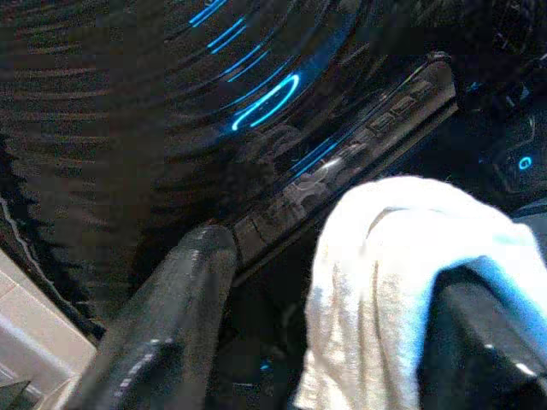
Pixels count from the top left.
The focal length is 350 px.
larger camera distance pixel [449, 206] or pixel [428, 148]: pixel [428, 148]
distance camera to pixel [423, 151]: 33 centimeters
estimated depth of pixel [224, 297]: 9 centimeters
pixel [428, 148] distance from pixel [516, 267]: 28 centimeters
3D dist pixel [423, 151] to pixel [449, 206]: 27 centimeters
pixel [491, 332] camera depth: 6 centimeters
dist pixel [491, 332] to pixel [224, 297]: 6 centimeters
